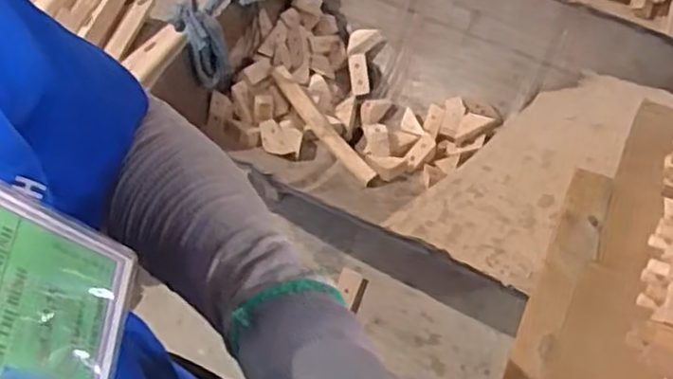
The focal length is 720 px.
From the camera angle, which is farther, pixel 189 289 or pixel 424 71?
pixel 424 71

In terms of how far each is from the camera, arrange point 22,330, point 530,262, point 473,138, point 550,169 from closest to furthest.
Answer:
point 22,330, point 530,262, point 550,169, point 473,138

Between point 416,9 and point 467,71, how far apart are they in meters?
0.165

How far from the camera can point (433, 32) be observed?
147.6 centimetres

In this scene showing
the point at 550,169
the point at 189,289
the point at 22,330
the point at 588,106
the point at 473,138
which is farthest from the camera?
the point at 473,138

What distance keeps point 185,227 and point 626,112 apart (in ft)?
3.312

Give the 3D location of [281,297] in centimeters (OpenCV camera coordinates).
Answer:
(-2.2, 4.2, 28.4)

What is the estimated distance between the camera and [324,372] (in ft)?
0.853

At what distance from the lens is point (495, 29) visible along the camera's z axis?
1.411 metres

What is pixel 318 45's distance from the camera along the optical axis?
5.003ft

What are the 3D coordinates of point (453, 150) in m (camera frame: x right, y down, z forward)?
(0.229, -0.077, 1.409)

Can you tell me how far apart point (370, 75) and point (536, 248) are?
62.4 cm

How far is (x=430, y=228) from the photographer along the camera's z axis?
3.861ft

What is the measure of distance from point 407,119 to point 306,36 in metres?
0.281

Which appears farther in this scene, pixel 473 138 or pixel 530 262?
pixel 473 138

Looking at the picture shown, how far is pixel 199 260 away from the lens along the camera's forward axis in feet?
1.073

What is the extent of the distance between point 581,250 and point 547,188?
1.733 ft

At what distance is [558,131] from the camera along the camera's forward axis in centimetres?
122.8

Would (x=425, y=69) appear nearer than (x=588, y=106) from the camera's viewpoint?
No

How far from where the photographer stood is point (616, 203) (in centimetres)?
61.5

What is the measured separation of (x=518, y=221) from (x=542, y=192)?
0.199ft

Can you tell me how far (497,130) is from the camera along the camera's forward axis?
1.406 meters

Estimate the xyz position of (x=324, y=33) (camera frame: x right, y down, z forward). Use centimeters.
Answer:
(-2.5, -33.1, 153.0)
